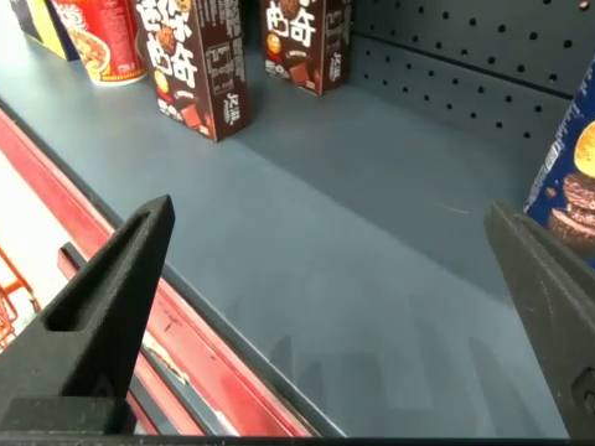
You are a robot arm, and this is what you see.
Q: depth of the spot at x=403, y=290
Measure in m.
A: 0.226 meters
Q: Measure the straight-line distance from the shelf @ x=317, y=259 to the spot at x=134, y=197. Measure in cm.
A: 14.1 centimeters
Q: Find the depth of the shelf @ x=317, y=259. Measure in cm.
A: 24.3 centimeters
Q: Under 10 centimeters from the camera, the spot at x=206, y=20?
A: no
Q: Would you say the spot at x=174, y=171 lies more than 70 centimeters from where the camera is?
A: no
